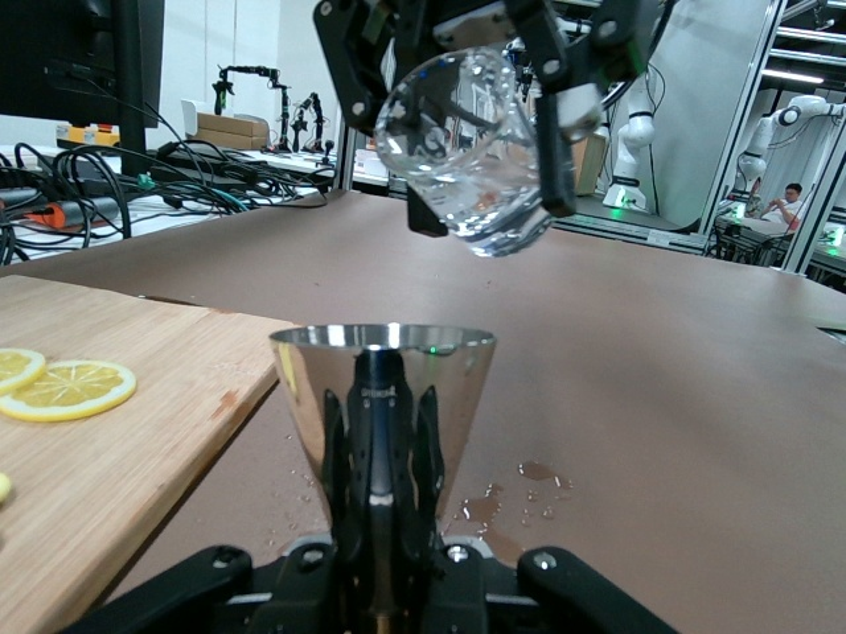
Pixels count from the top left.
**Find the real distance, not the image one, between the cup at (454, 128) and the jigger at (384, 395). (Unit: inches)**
It comes to 6.2 in.

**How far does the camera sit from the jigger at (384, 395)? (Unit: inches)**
Roughly 3.7 in.

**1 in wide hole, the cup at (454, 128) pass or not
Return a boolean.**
false

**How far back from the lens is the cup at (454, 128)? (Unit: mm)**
About 217 mm.

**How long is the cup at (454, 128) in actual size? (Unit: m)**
0.090 m.

